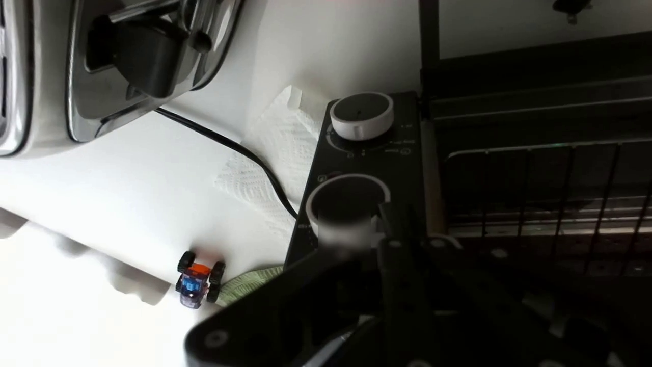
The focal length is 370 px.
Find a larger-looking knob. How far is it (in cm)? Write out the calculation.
Location: (363, 111)
Edges: (331, 123), (393, 110)
Size in pixels = sqrt((393 - 331)**2 + (123 - 110)**2) = 63 px
True size ~ 4.0 cm
Distance from the camera = focal length * true size / size in pixels = 370 * 4.0 / 63 = 23.5 cm
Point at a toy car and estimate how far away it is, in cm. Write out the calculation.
Location: (200, 279)
Edges: (192, 307), (201, 264)
Size in pixels = sqrt((201 - 192)**2 + (307 - 264)**2) = 44 px
True size ~ 5.3 cm
Distance from the camera = focal length * true size / size in pixels = 370 * 5.3 / 44 = 44.6 cm
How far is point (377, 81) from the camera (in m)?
0.303
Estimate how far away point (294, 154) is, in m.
0.354
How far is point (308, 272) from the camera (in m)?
0.110
